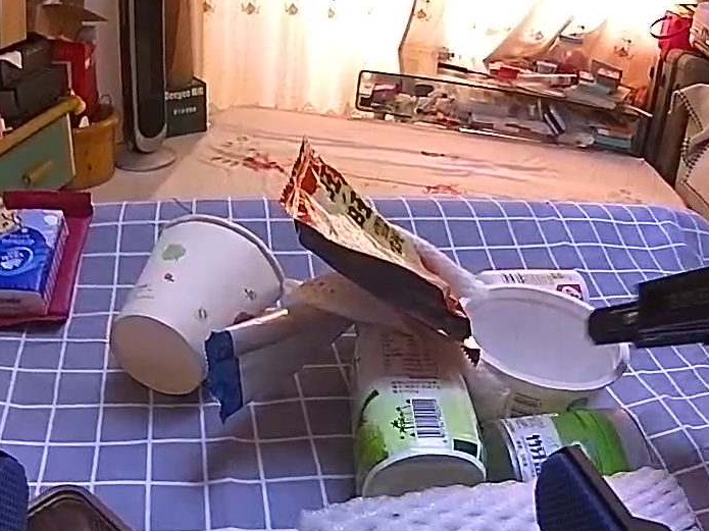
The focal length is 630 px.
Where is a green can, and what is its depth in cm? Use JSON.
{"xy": [411, 419], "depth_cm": 23.6}
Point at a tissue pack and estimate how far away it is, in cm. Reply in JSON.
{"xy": [19, 267], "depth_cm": 36.2}
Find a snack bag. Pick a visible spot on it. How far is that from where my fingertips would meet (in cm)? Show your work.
Where the fingertips would meet: pixel (272, 450), depth ≈ 13.1 cm
Snack bag: pixel (362, 248), depth ≈ 26.2 cm
Forward = object depth − fingertip depth = 26.2 − 13.1 = 13.1 cm
Right of the fingertips ≈ 3.8 cm
Down from the fingertips ≈ -5.1 cm
Straight-line distance = √(forward² + right² + down²) = √(13.1² + 3.8² + (-5.1)²) = 14.6 cm
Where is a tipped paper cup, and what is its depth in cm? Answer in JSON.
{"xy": [188, 309], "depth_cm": 30.2}
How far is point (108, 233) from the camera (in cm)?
42.8
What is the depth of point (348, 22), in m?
2.595
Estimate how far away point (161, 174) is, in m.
2.305
